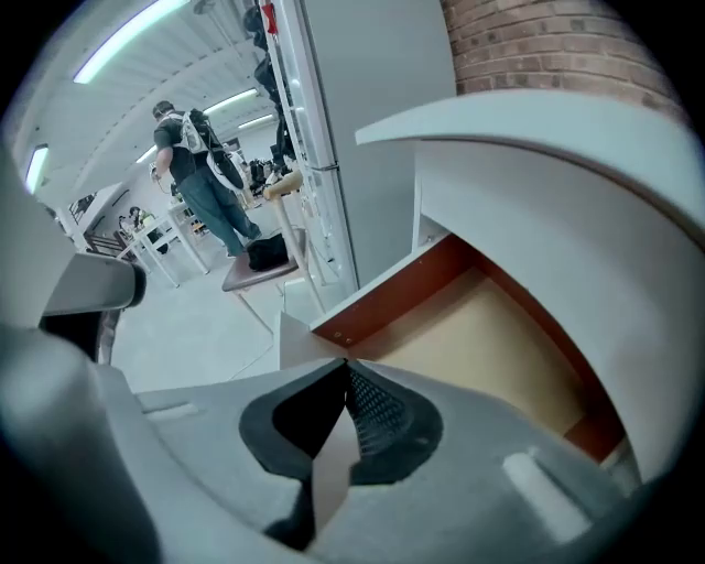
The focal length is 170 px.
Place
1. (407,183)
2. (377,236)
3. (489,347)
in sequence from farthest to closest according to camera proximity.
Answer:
(377,236), (407,183), (489,347)

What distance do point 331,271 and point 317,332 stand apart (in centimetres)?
95.6

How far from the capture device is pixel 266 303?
1.05m

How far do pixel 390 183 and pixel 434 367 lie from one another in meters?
0.56

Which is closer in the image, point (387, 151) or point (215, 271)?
point (387, 151)

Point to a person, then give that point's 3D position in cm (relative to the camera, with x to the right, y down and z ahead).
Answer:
(204, 187), at (-126.5, -81.8, 107.2)

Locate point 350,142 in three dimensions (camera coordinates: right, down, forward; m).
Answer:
(0.007, -0.410, 0.410)

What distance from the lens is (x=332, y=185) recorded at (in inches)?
18.76

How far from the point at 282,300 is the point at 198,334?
74.4 centimetres

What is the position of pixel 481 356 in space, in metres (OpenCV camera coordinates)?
(0.182, 0.103, 0.181)

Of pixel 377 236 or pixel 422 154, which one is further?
pixel 377 236

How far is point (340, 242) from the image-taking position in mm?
630

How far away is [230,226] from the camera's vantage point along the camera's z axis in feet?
4.92

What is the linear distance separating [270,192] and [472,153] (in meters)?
0.45

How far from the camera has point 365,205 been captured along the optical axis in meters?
0.55

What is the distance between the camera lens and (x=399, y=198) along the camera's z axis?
56.7 centimetres

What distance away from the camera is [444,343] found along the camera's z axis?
219 mm

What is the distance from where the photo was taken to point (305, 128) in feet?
1.39
